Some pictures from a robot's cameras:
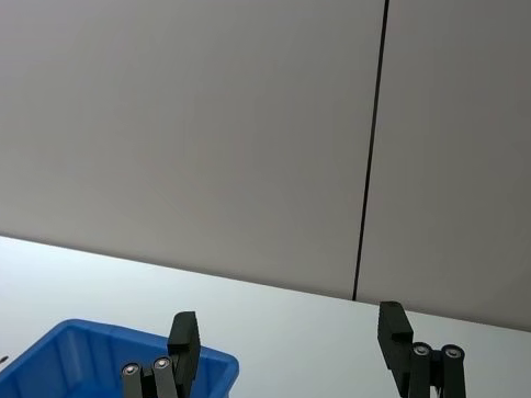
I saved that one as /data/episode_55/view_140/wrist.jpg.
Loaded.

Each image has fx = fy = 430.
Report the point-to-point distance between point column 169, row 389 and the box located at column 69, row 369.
Approx. 32.2 centimetres
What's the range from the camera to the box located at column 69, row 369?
Approx. 40.5 centimetres
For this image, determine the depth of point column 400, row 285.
Approx. 54.1 centimetres
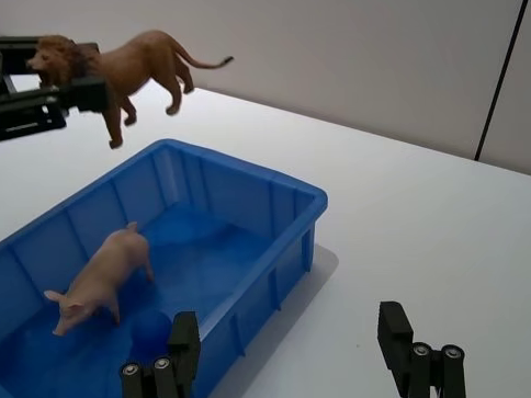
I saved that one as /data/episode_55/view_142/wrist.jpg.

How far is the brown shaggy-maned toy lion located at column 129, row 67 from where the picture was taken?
Approx. 27.2 centimetres
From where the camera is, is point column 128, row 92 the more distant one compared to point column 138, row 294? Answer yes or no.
No
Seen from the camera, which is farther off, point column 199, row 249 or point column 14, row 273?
Point column 199, row 249
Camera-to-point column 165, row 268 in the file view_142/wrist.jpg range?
Approx. 37.3 centimetres
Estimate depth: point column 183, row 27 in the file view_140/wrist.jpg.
Approx. 51.6 centimetres
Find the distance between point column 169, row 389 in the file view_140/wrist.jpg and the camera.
Approx. 13.9 centimetres
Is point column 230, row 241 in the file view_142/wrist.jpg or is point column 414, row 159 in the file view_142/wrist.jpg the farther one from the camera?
Point column 414, row 159 in the file view_142/wrist.jpg
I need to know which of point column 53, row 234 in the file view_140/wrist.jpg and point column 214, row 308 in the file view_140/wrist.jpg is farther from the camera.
Point column 53, row 234 in the file view_140/wrist.jpg
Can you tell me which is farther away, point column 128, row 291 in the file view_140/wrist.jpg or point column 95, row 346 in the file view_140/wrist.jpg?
Point column 128, row 291 in the file view_140/wrist.jpg
